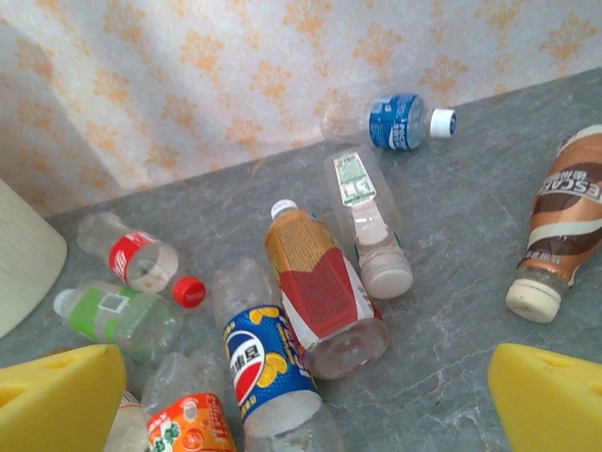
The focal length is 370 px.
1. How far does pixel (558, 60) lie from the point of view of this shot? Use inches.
The depth is 17.7 inches.
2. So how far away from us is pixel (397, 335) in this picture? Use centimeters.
Estimated at 30.0 centimeters.
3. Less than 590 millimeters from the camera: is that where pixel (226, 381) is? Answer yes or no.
Yes.
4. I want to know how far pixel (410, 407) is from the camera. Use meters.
Roughly 0.262 meters from the viewpoint.
